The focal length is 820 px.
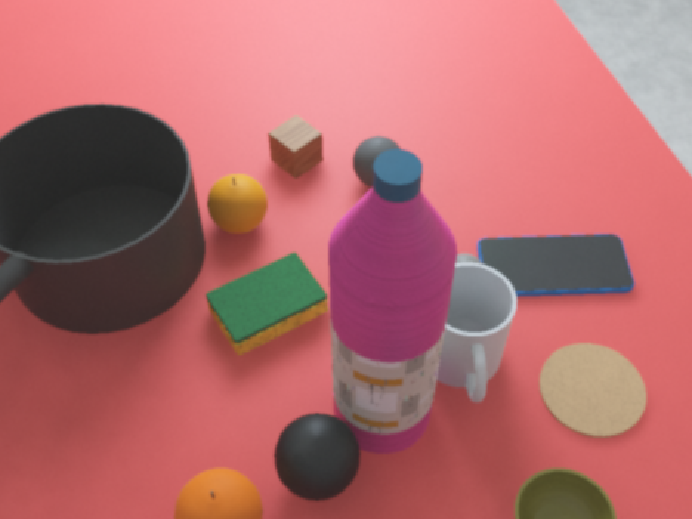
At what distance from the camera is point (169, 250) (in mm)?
758

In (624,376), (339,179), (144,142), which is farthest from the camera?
(339,179)

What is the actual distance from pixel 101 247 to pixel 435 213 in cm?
44.5

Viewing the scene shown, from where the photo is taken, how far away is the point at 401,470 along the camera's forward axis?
27.77 inches

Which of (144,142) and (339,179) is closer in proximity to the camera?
(144,142)

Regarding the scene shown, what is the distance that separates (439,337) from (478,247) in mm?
262

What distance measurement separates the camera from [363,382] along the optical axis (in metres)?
0.62

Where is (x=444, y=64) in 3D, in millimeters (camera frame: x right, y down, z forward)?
(124, -245, 1042)

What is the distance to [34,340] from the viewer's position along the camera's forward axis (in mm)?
790

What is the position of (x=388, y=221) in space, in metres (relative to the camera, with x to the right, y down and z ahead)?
(0.026, -0.024, 0.511)

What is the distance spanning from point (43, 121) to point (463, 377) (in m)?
0.48

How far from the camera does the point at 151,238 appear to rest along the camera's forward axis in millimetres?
726

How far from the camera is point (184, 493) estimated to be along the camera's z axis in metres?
0.64

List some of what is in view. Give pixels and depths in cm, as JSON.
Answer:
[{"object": "mug", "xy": [475, 312], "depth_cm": 78.5}, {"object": "block", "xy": [296, 147], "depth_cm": 89.0}, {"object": "pot", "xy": [77, 212], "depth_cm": 88.5}, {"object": "bowl", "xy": [565, 518], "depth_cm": 67.4}]

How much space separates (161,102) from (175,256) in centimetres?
29.8

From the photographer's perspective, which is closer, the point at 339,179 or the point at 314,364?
the point at 314,364

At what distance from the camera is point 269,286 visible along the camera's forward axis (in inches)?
31.28

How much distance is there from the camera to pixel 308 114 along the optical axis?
38.76 inches
